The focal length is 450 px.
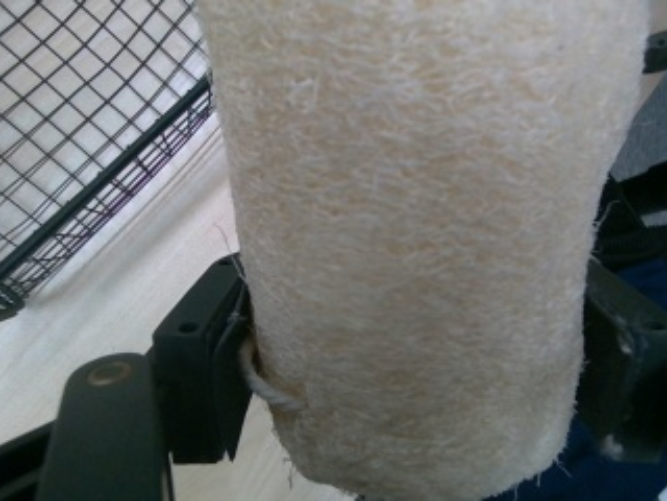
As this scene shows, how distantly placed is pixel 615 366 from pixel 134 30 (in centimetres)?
25.3

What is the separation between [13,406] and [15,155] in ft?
0.39

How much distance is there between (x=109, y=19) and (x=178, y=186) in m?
0.09

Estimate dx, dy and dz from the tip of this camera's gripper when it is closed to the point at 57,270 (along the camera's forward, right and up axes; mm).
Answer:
(112, -149, -2)

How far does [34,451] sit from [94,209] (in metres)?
0.19

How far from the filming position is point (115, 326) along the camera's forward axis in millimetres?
233

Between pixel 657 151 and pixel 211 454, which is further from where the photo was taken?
pixel 657 151

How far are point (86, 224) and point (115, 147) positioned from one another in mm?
41

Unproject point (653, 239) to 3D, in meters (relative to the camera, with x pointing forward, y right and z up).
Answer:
(0.355, 0.262, 0.009)

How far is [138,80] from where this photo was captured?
0.23 m

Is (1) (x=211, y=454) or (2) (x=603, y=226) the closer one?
(1) (x=211, y=454)

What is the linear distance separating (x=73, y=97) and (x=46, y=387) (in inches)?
5.56

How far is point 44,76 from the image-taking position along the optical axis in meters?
0.22

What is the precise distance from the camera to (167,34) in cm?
23.4

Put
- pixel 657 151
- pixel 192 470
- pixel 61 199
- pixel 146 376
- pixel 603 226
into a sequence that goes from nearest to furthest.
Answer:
1. pixel 146 376
2. pixel 61 199
3. pixel 192 470
4. pixel 603 226
5. pixel 657 151

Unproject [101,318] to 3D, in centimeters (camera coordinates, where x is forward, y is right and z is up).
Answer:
(23.1, -11.5, -3.4)

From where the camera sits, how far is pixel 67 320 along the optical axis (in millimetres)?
227

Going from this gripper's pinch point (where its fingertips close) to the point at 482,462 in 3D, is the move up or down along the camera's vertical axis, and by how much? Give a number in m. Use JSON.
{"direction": "down", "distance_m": 0.019}

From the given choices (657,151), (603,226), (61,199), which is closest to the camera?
(61,199)

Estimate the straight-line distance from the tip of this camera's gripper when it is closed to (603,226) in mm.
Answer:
321

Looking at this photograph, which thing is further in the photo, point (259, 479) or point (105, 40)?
point (259, 479)

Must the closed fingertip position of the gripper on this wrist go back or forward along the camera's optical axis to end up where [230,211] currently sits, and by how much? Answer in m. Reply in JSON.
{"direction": "forward", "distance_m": 0.133}

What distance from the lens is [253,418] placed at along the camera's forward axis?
0.826 feet

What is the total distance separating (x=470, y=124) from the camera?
0.140ft

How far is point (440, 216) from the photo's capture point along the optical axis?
4.6 centimetres

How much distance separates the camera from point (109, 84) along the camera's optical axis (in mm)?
228

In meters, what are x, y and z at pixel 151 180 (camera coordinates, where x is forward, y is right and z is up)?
(0.234, -0.092, 0.035)
